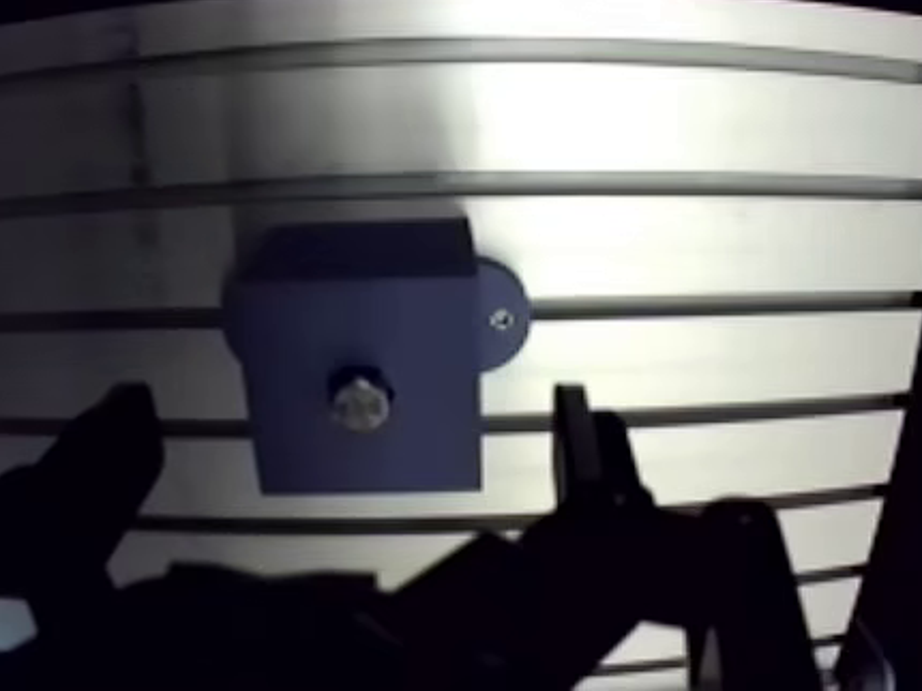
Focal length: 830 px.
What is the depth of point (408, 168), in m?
0.30
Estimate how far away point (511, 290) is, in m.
0.30
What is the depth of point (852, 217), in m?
0.32
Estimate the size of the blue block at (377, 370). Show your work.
Physical size ≈ 9.4 cm
Edges: (372, 222), (382, 492)
Apparent size = sqrt((382 - 372)^2 + (492 - 222)^2) = 270 px
